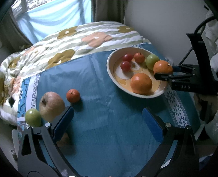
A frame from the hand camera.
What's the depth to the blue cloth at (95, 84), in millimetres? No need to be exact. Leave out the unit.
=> 236
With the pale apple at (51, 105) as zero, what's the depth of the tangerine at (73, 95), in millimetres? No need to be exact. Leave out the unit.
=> 48
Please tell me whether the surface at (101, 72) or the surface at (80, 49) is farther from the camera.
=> surface at (80, 49)
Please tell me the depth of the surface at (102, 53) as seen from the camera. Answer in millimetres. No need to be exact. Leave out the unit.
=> 309
